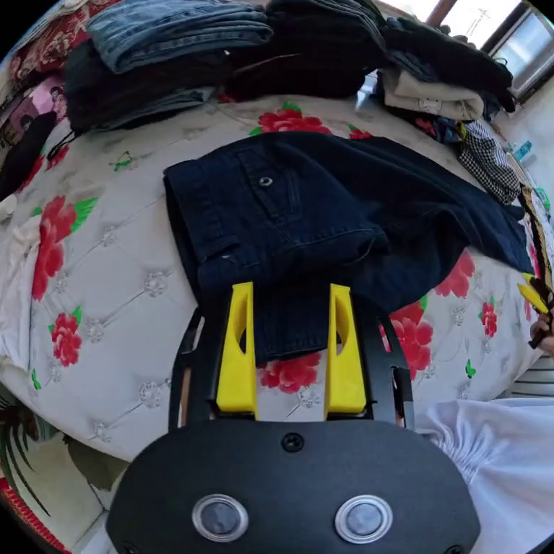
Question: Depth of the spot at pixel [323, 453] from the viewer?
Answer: 4 cm

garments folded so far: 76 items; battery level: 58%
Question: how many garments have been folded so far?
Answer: 76 items have been folded so far.

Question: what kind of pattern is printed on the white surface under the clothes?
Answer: it has red flowers with green leaves printed on it.

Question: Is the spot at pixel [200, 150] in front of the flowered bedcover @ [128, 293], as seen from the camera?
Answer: No

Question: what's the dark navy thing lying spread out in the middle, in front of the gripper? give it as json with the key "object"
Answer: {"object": "pants"}

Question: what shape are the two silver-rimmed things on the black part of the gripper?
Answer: they're round.

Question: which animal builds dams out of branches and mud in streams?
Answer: beavers build dams out of branches and mud.

